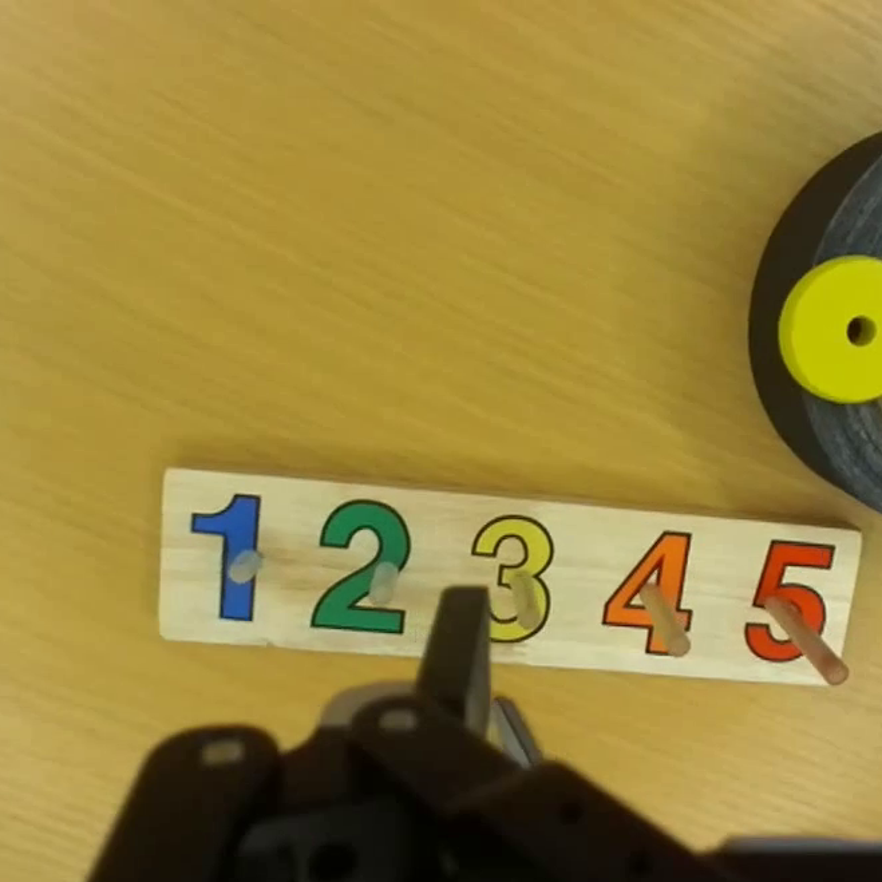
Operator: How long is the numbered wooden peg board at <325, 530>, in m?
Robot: Around 0.215 m.
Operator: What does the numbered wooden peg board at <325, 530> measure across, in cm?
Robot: Around 5.3 cm.
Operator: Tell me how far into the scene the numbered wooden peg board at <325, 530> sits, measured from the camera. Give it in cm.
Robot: Around 29.8 cm.
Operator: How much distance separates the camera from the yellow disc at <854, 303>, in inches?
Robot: Around 9.6 in.
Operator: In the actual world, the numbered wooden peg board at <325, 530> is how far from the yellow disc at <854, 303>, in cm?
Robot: Around 16.6 cm.
